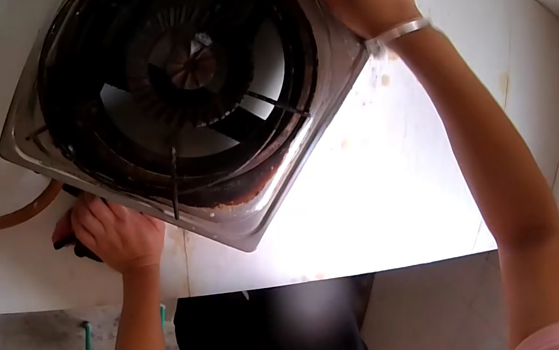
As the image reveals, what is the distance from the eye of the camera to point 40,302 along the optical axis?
1.290ft

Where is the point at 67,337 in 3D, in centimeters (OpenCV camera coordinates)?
(-98.3, 71.6, 122.2)

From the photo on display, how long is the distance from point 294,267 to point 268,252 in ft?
0.19

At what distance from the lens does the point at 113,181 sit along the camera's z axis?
28.1cm

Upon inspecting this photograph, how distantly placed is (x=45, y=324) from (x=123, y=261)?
49.96 inches

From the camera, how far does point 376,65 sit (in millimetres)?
463

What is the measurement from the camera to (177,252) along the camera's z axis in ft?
1.46

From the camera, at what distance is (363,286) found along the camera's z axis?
1549 mm

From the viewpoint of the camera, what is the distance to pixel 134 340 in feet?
1.00

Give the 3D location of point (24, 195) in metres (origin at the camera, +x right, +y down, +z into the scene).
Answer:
(-0.303, 0.009, 0.326)

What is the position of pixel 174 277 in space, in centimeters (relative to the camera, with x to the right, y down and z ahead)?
(-15.1, 14.5, 45.7)

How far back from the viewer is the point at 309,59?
31.5cm

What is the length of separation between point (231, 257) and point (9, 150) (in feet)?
1.08

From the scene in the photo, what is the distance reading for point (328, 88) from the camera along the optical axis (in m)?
0.33

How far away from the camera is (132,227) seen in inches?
14.56
